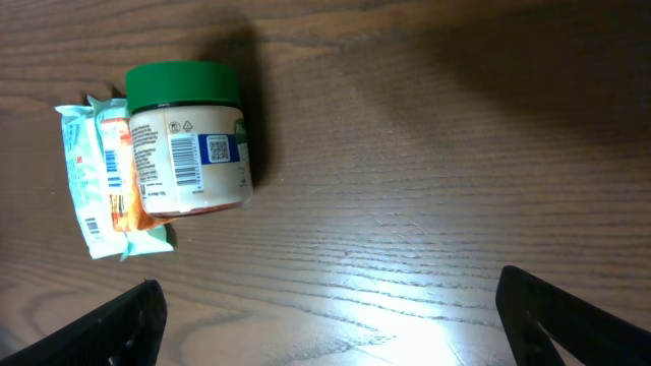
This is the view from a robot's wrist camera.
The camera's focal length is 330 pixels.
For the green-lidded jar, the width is 0.063 meters.
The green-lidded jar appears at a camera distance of 0.179 meters.
